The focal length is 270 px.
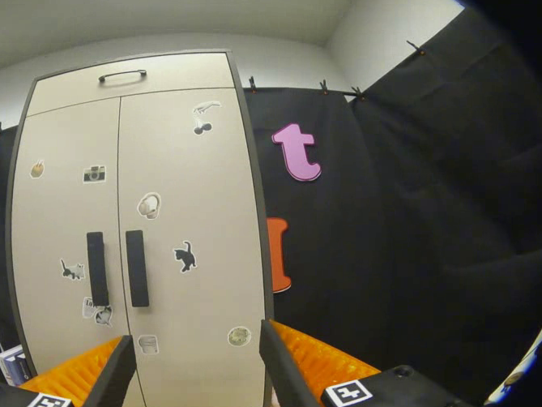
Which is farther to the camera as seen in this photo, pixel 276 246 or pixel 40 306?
pixel 276 246

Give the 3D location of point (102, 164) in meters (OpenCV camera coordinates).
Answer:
(-0.319, -0.095, 0.422)

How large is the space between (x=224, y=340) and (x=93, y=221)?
1.168 ft

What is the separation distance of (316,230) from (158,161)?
23.71 inches

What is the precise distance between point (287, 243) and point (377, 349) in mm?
580

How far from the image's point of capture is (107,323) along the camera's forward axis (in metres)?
0.358

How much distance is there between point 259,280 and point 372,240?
0.567 m

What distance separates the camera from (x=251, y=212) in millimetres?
477

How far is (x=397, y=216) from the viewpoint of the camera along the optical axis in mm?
803

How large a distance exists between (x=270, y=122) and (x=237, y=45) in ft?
3.522

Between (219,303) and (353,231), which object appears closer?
(219,303)

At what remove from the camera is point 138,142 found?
0.453 meters

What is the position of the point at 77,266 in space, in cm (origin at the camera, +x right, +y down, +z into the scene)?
(-34.8, 13.0, 36.5)

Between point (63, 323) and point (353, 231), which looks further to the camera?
point (353, 231)

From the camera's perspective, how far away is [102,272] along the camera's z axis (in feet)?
1.171

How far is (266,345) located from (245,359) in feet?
1.238

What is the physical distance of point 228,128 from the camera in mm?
509

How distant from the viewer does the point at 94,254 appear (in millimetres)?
357

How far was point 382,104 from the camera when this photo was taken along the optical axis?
0.861m

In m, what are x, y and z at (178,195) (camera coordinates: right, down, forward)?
(-0.166, -0.017, 0.450)

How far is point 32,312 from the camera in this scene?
1.004ft
